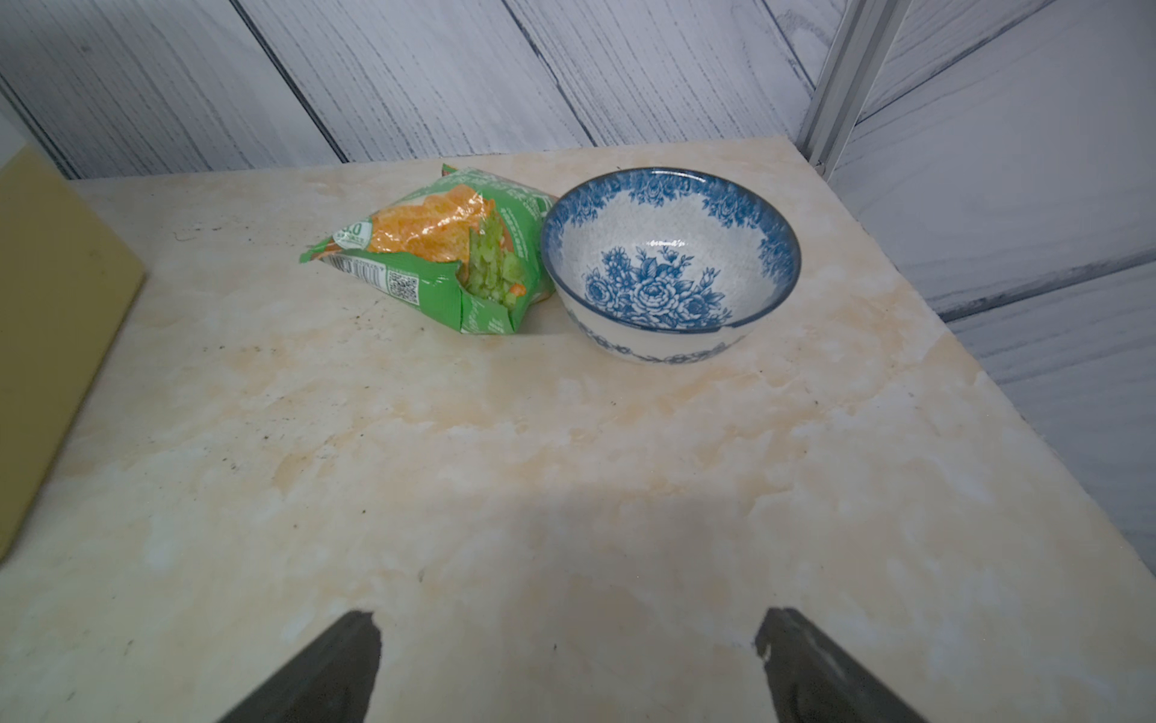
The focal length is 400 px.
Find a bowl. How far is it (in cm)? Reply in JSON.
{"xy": [672, 259], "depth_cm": 23.2}
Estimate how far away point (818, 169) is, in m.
0.37
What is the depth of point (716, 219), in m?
0.21
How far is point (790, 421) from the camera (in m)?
0.19
